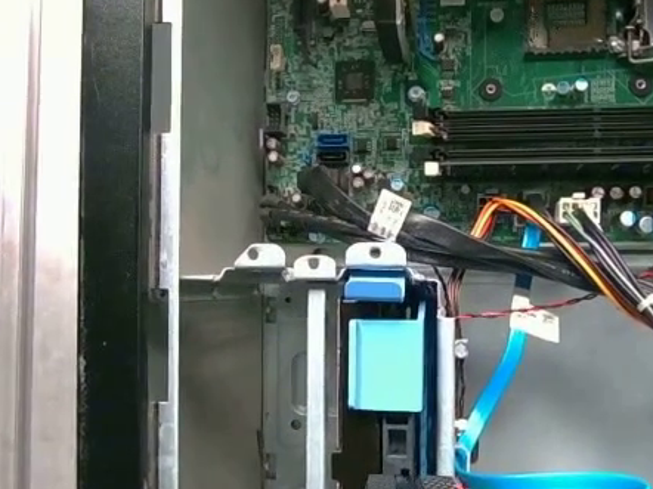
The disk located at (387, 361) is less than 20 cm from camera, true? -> Yes
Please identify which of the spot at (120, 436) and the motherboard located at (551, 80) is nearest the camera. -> The spot at (120, 436)
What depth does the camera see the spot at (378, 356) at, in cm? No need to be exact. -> ~17 cm
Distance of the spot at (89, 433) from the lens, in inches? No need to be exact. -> ~6 in
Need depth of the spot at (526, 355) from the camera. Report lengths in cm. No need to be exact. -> ~31 cm
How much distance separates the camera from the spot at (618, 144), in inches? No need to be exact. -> ~11 in
